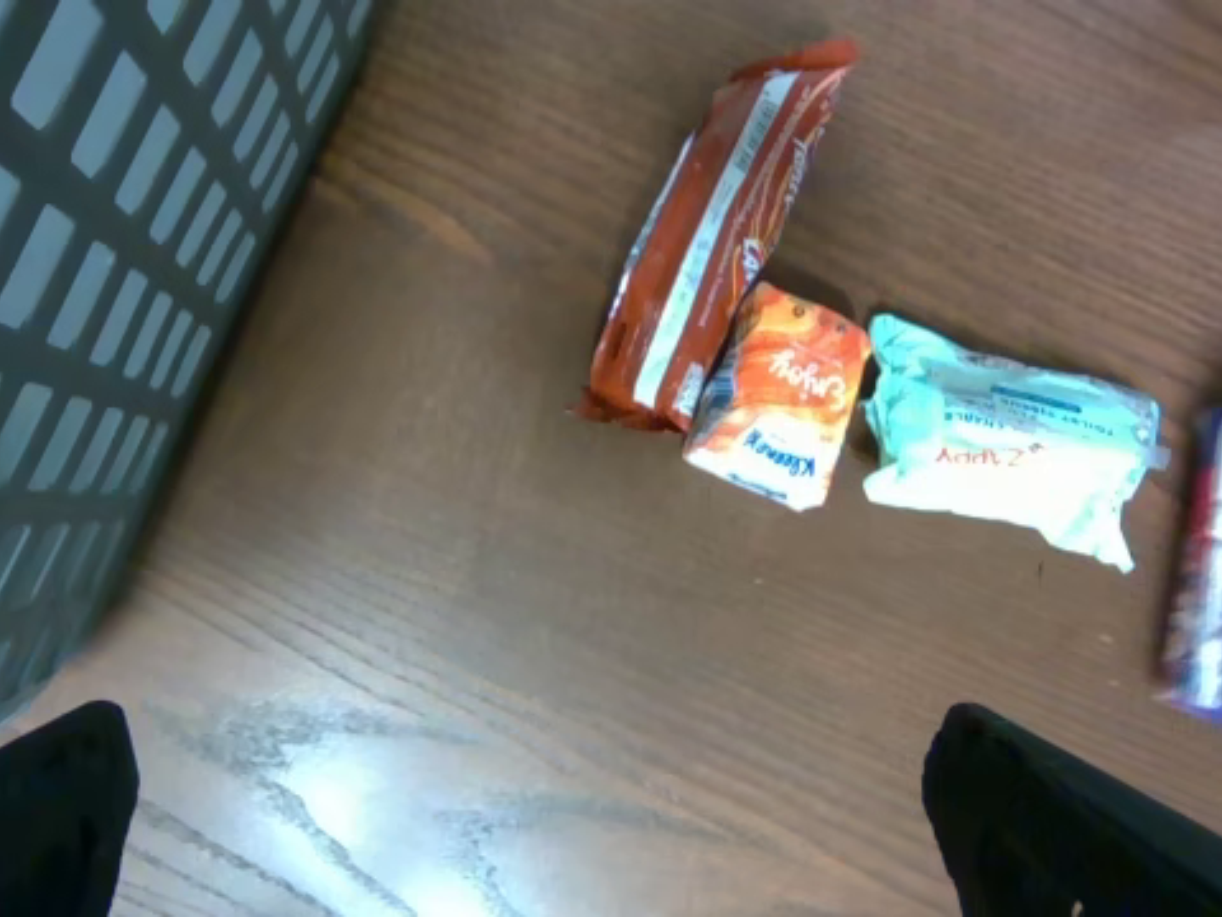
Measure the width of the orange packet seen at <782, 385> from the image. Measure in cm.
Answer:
around 5.2 cm
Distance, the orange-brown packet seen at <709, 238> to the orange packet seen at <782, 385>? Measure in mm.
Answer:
around 62 mm
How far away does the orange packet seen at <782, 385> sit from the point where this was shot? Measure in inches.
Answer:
around 12.0 in
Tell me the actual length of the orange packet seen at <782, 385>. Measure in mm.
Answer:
around 73 mm
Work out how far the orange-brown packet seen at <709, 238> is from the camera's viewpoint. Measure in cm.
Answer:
around 31.1 cm
